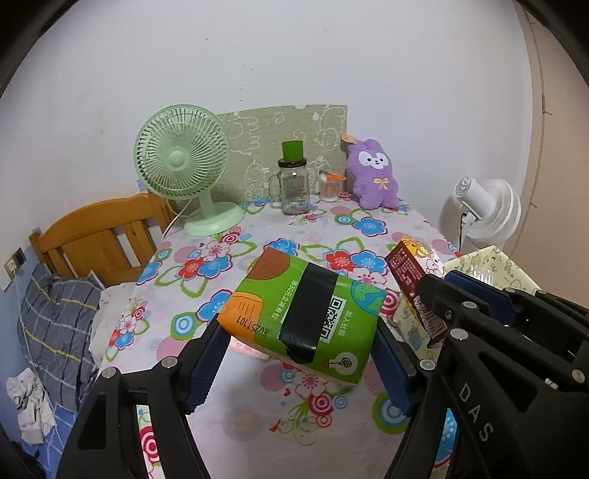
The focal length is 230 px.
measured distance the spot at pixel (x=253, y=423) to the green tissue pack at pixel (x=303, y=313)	192 mm
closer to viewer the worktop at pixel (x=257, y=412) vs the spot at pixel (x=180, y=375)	the spot at pixel (x=180, y=375)
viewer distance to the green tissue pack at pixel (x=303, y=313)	100 mm
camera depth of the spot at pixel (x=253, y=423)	198 mm
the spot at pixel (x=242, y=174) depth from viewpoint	637 mm
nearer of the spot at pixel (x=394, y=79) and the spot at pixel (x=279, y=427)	the spot at pixel (x=279, y=427)
